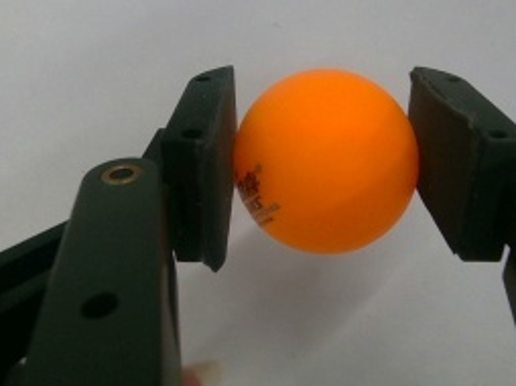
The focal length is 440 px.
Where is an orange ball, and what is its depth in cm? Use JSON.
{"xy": [326, 143], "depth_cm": 8.6}
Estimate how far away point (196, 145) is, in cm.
8.1
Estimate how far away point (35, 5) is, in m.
0.170
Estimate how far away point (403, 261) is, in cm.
14.4
